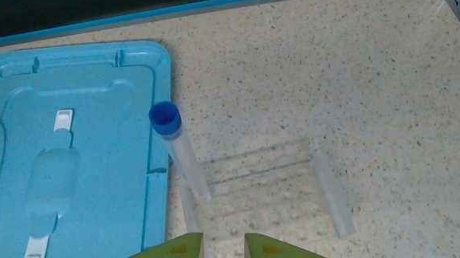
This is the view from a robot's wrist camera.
From the camera's viewpoint, would 'go left of the blue cap near [165, 114]' be a good hint for finding the blue lid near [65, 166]?
yes

If the blue lid were pushed sideways toward the image's nearest edge, would it go right or left?
left

When rendering a z-buffer whose values increase with distance from the camera, which has the smaller value, the blue lid or the blue cap near [165, 114]?
the blue cap

